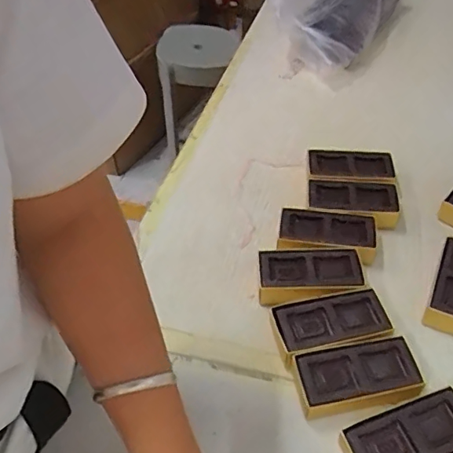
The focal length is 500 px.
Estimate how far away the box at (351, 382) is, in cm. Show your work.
Opposite edges: (297, 387), (417, 364)
Real size ~ 11.7 cm
Size in pixels = sqrt((417 - 297)**2 + (387 - 364)**2) = 122 px
Depth = focal length * real size / size in pixels = 500 * 11.7 / 122 = 48.0 cm
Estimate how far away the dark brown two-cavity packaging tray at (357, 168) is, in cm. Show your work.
Opposite edges: (308, 164), (394, 168)
Real size ~ 11.8 cm
Size in pixels = sqrt((394 - 308)**2 + (168 - 164)**2) = 86 px
Depth = focal length * real size / size in pixels = 500 * 11.8 / 86 = 68.6 cm
